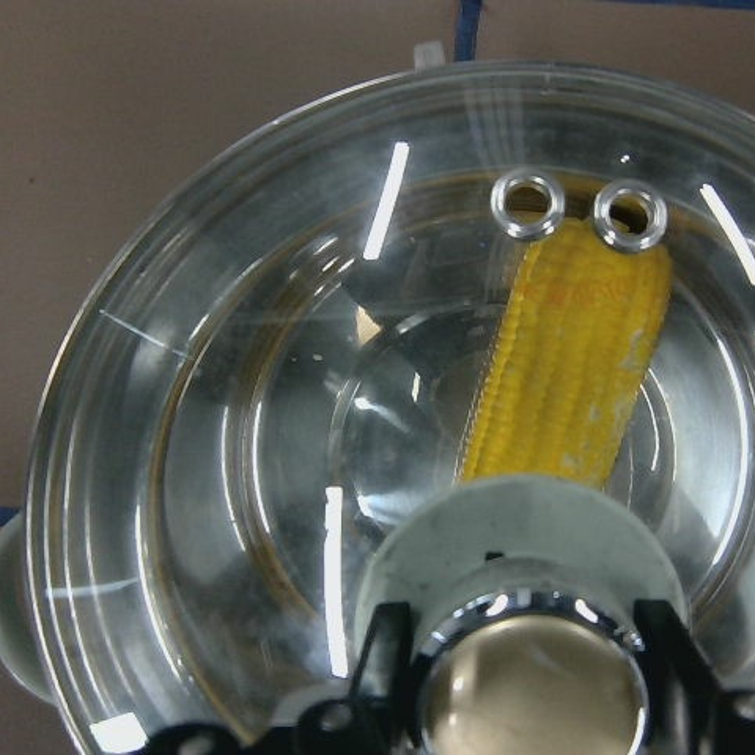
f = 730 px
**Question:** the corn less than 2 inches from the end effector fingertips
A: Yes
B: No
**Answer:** B

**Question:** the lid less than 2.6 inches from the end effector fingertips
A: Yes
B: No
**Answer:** B

